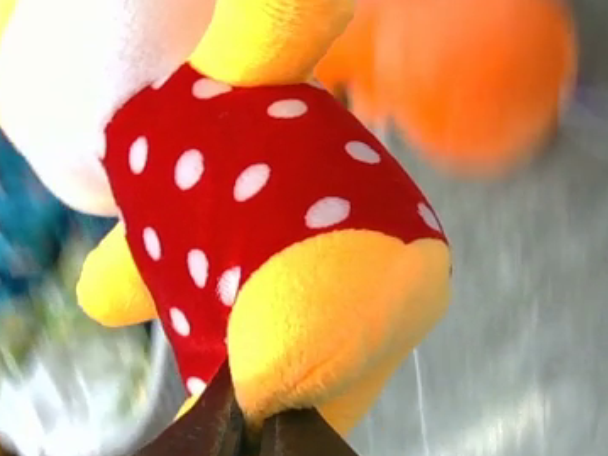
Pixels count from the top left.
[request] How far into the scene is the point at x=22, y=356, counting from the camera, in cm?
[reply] 50.8 centimeters.
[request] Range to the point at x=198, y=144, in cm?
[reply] 14.0 centimeters.
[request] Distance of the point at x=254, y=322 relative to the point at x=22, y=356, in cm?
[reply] 45.5 centimeters.
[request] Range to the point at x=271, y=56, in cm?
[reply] 14.3 centimeters.
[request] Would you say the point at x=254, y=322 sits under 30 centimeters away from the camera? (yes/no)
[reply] Yes.
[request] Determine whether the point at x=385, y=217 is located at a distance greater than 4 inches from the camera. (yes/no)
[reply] Yes.
